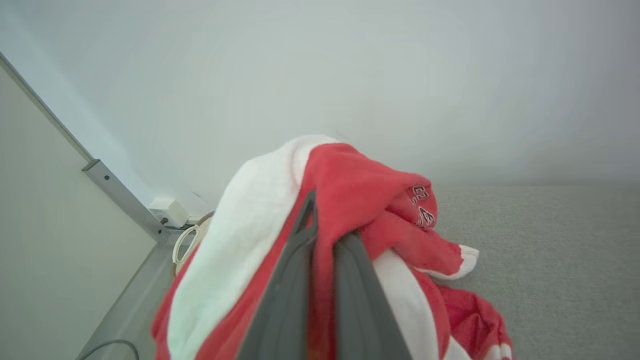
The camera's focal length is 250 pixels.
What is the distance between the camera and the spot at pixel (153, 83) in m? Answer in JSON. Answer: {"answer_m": 0.427}
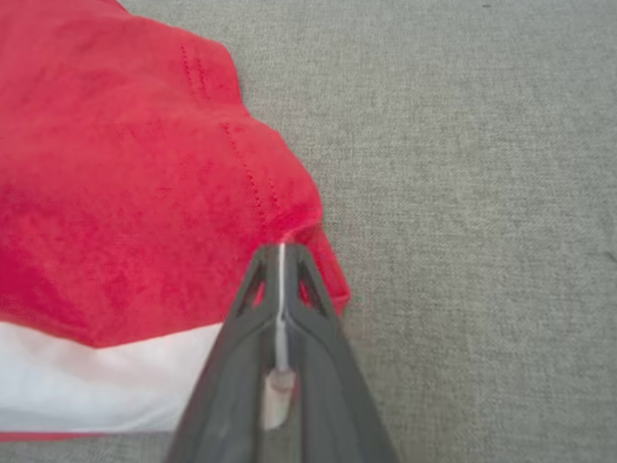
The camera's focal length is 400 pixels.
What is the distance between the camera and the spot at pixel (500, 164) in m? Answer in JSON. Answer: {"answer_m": 0.121}
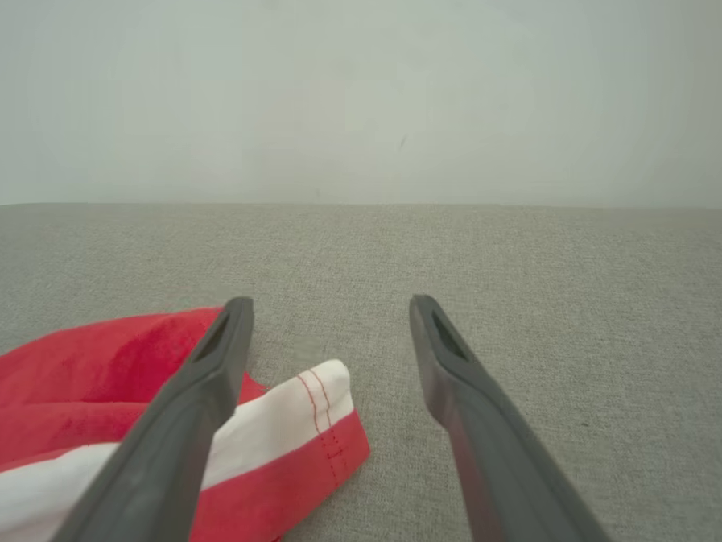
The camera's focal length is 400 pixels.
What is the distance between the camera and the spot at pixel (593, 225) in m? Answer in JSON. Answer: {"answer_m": 0.304}
